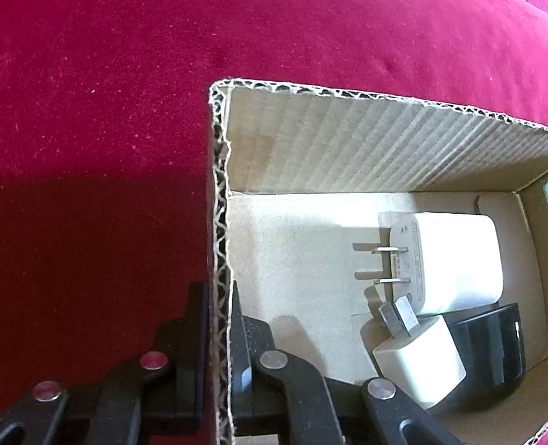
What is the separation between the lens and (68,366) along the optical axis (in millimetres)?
108

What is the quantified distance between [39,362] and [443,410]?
0.586 ft

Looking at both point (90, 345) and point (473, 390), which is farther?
point (473, 390)

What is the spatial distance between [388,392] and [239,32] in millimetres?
191

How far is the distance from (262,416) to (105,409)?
34 millimetres

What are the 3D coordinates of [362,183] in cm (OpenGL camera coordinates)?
(4.0, 1.7, -14.9)

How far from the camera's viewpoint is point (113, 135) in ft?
0.47

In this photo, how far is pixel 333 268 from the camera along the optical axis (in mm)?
144

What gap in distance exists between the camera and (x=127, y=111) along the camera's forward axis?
14.8 cm

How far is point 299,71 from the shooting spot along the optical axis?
6.99 inches

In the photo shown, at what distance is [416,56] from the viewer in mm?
207

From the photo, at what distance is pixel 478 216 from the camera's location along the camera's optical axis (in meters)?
0.14

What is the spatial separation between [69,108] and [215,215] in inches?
4.92

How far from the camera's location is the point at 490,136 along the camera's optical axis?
12.1cm

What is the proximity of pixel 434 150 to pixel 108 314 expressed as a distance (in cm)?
14.5

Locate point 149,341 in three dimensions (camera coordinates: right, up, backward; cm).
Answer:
(-4.5, -4.6, -11.9)

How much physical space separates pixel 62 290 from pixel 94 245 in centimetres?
2.3

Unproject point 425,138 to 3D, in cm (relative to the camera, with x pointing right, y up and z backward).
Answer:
(5.8, 3.0, -11.9)

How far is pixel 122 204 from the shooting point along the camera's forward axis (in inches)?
5.26

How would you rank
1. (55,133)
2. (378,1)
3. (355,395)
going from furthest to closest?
(378,1) > (55,133) > (355,395)

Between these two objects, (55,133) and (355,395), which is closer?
(355,395)

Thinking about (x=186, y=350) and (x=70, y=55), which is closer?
(x=186, y=350)

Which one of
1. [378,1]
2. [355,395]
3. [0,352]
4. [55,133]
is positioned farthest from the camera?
[378,1]
